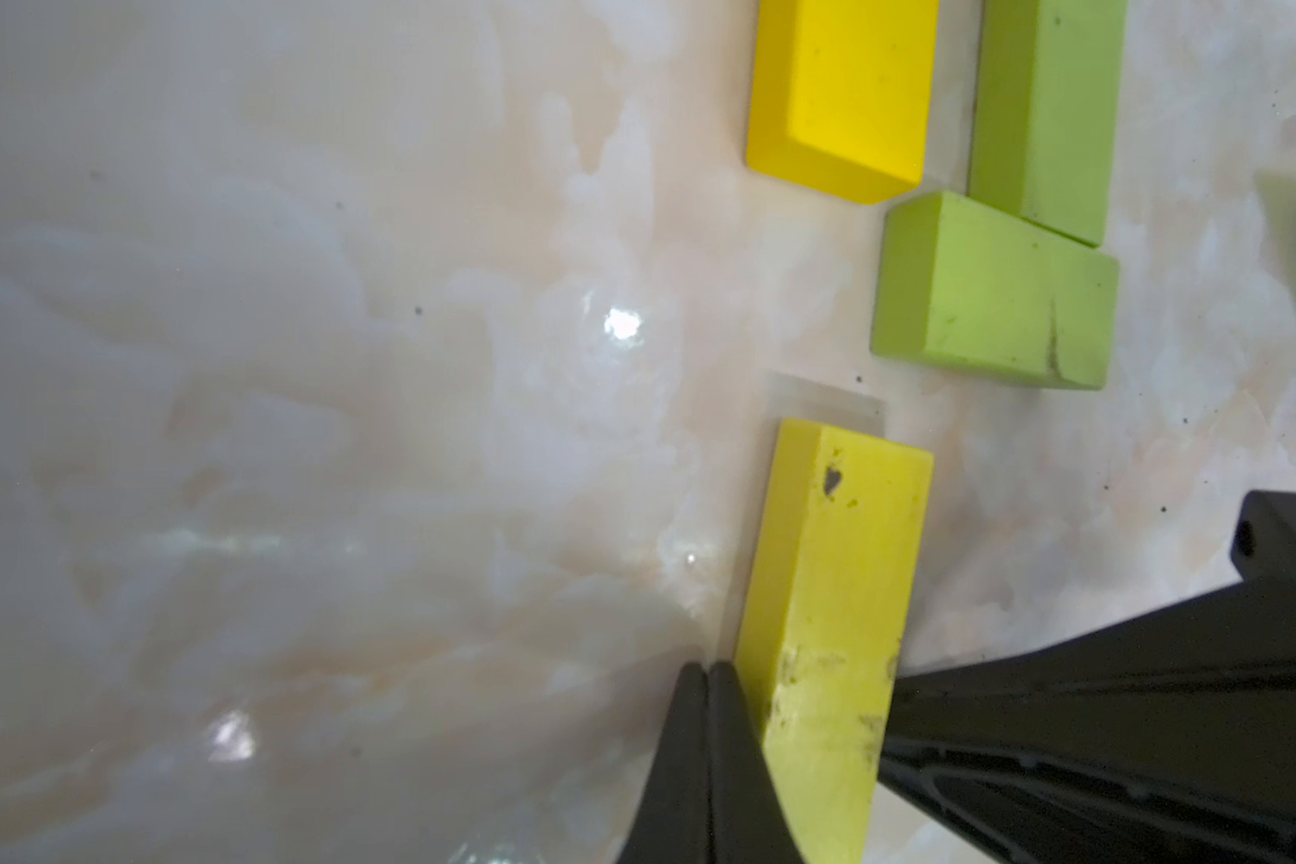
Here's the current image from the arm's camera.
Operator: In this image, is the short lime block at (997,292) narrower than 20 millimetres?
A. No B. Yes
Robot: A
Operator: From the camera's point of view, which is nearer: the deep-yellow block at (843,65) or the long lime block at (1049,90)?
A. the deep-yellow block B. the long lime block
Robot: A
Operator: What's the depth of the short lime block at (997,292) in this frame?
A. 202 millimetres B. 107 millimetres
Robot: B
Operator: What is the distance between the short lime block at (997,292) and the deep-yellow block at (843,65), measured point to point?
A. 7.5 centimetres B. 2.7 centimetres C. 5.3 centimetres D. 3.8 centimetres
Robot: C
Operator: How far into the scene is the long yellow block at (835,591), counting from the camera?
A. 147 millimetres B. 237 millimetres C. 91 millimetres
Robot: C
